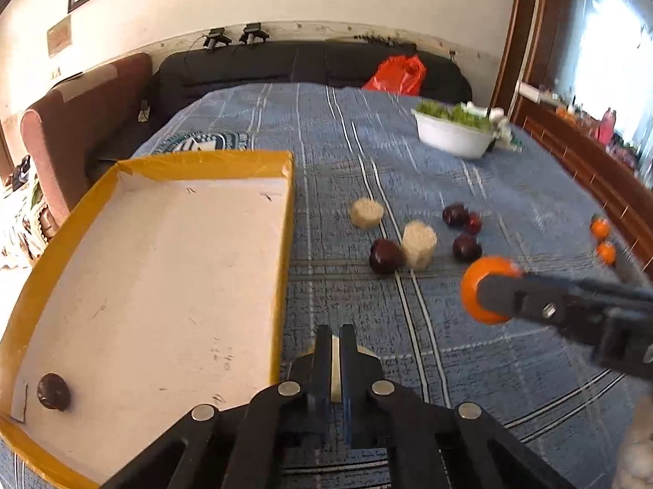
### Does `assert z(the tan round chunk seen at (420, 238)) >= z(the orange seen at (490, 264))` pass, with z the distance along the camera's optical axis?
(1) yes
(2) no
1

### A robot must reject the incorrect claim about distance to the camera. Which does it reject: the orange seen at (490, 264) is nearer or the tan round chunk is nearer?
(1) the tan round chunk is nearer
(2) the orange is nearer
1

